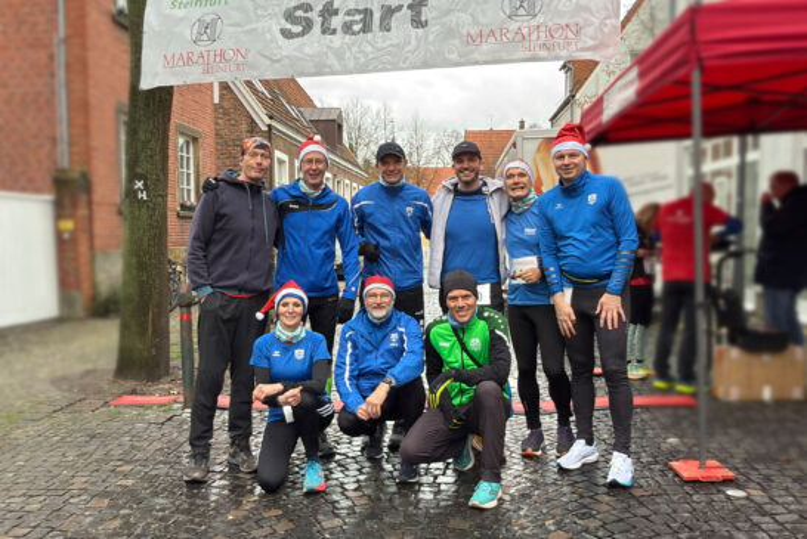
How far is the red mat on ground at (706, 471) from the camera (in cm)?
354.5
